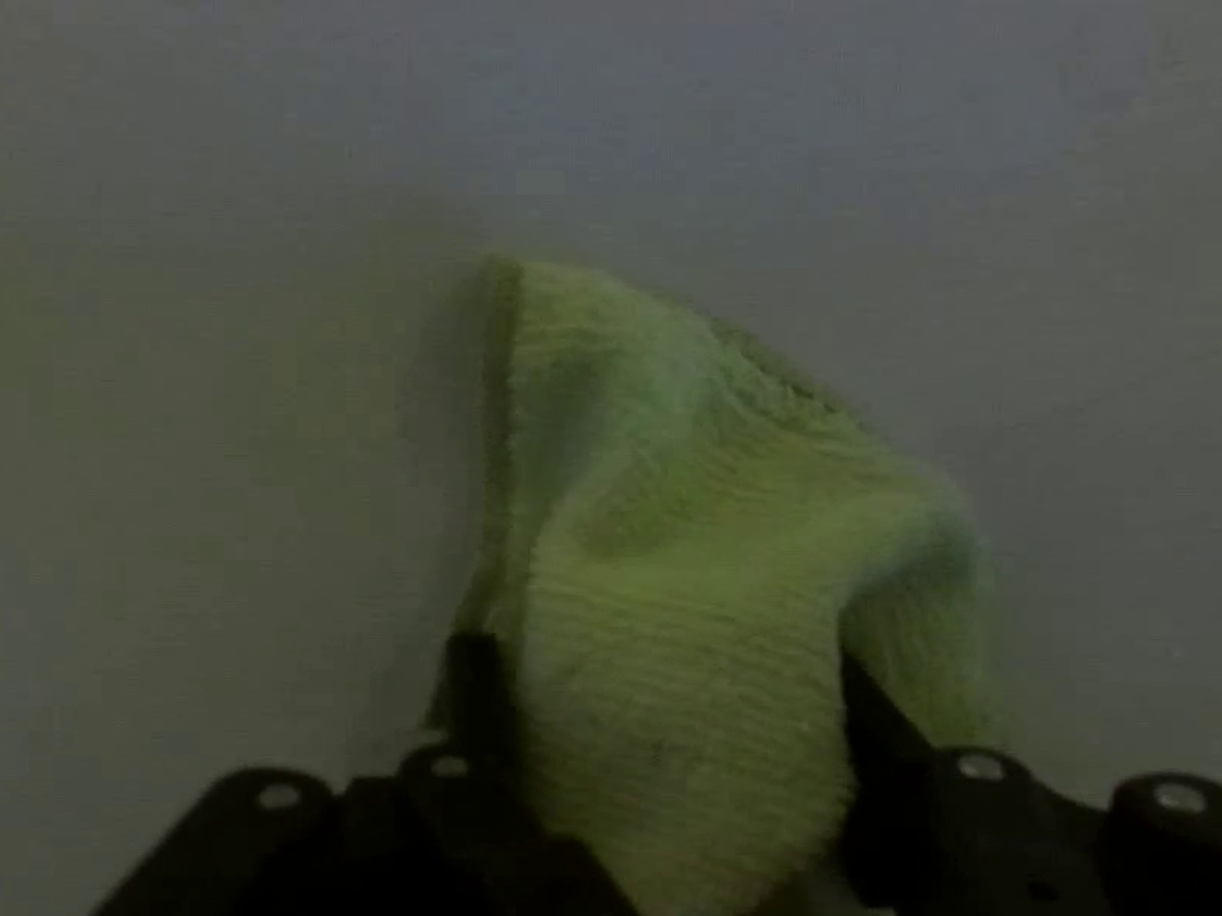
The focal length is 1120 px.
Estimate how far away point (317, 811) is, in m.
0.12
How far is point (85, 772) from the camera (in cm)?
17.3
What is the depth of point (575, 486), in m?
0.16
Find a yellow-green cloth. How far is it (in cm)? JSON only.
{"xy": [687, 607], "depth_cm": 14.4}
